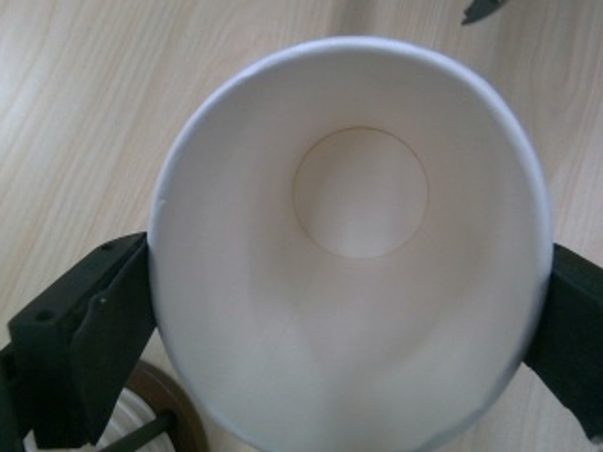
- At what distance from the camera does point [588, 355] appear?
- 2.7 inches.
- Looking at this photo, what's the depth of point [219, 245]?
- 4.0 inches.
- Less than 5 inches between the lens and point [277, 25]?
- Nope.
- Need depth of point [104, 338] from the camera.
- 2.7 inches.
- In terms of distance to the camera, which is greater: point [70, 434] or point [372, 27]?
- Point [372, 27].
